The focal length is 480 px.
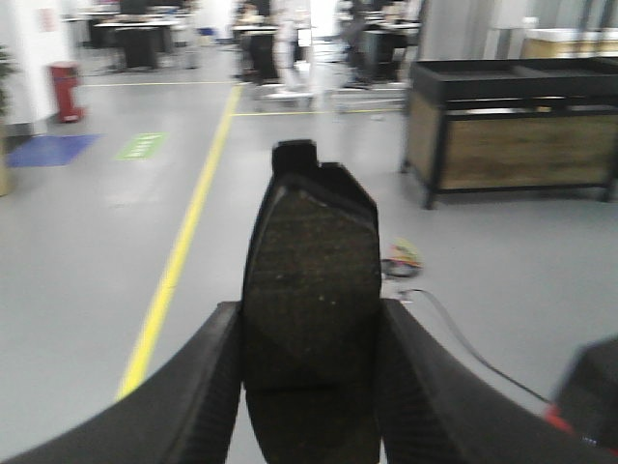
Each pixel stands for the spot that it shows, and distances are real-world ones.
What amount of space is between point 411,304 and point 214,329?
6.225 feet

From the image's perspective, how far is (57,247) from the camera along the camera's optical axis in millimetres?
2383

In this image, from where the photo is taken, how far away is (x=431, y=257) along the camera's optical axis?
224.9cm

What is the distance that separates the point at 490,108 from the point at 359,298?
264.9 cm

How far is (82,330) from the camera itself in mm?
1798

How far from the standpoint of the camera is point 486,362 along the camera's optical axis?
1625 mm

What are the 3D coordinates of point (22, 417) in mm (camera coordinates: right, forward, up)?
(-846, 1426, -595)

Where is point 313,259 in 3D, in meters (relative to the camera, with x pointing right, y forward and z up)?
(0.001, 0.115, -0.010)

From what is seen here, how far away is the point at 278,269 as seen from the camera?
0.11 meters

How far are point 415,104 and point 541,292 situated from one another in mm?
1399

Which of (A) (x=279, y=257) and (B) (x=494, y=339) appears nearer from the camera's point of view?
(A) (x=279, y=257)

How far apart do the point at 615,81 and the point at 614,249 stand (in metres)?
0.84

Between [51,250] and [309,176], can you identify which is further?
[51,250]

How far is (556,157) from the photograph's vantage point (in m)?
2.66

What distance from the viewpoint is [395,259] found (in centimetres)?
217.5

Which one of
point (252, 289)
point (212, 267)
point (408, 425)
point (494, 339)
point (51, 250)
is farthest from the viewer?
point (51, 250)

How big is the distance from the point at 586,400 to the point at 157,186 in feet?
9.26

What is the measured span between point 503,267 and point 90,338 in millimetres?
1744

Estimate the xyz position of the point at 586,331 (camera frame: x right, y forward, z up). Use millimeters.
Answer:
(1024, 1765, -419)

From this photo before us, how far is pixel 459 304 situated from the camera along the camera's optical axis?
191.2 centimetres

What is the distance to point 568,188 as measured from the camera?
2761 mm

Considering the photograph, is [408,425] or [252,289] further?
[252,289]

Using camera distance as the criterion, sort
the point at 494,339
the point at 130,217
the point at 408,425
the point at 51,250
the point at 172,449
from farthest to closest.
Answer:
the point at 130,217
the point at 51,250
the point at 494,339
the point at 408,425
the point at 172,449
